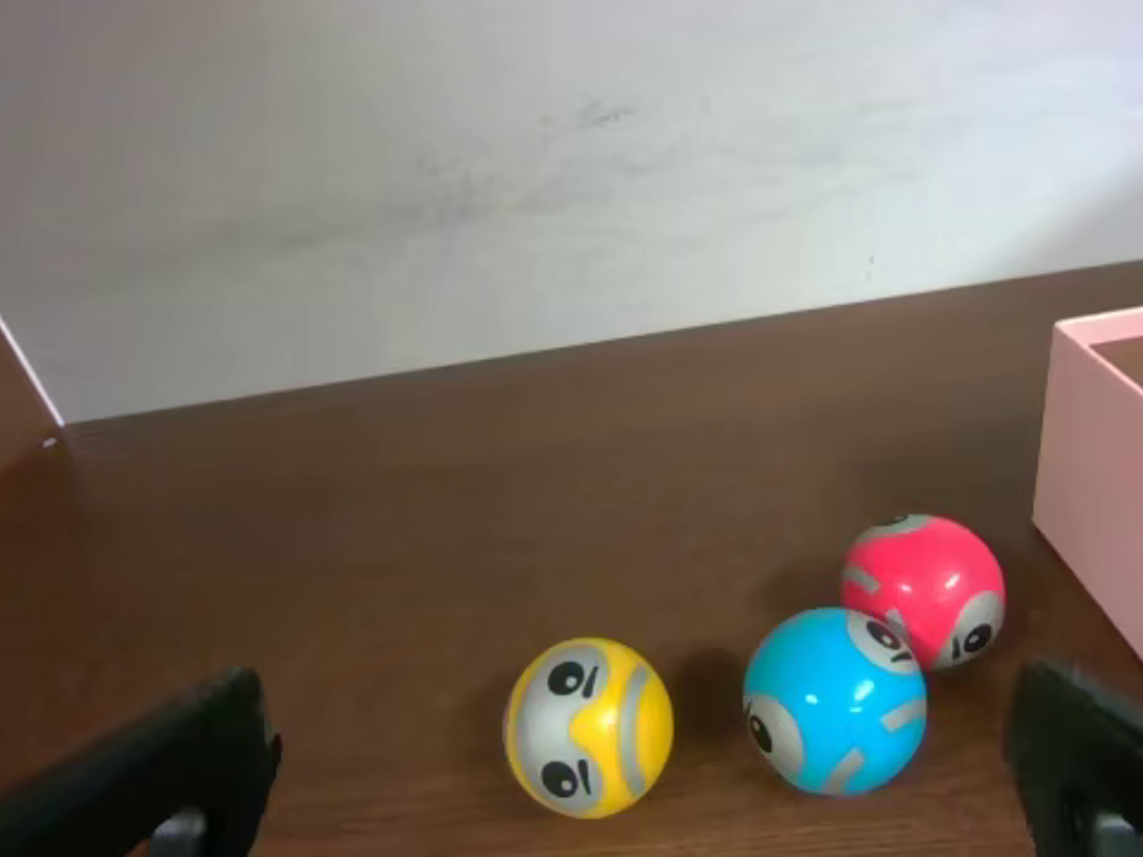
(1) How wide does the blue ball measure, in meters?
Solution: 0.056m.
